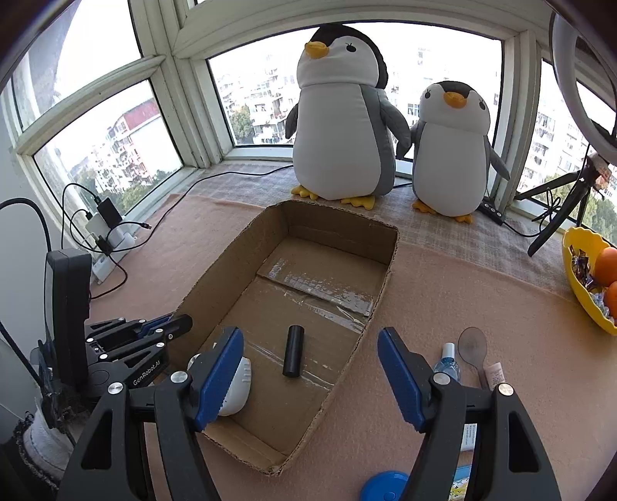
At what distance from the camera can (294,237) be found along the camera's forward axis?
0.34 meters

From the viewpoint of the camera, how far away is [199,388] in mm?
67

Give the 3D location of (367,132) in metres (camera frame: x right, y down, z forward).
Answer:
(0.082, -0.192, 0.291)

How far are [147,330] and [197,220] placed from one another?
29.4 centimetres

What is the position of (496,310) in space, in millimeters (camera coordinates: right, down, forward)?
(226, 51, 220)

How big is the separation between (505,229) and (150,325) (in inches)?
20.16

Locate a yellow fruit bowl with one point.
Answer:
(579,270)

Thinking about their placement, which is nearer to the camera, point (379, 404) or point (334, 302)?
point (379, 404)

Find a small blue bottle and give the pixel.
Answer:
[447, 364]

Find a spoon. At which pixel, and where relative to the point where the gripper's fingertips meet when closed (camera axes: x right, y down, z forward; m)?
[473, 347], offset (0.175, 0.048, 0.072)

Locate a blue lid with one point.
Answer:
(386,486)

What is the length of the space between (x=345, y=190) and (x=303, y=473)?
1.237 ft

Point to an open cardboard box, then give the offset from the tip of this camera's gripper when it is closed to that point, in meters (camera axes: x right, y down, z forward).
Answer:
(336, 220), offset (0.031, -0.094, 0.152)

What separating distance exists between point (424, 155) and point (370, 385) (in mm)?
304

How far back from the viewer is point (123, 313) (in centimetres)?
30.5

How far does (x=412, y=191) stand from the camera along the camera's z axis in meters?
0.38

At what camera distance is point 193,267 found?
1.122 feet

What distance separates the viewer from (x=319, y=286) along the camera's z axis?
0.28 meters

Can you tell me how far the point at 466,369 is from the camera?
190 millimetres

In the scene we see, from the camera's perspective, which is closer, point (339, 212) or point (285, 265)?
point (339, 212)

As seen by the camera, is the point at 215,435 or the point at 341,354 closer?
the point at 215,435

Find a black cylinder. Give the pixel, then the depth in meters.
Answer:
(293, 355), 0.214 meters

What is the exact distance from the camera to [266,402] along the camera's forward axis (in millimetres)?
203
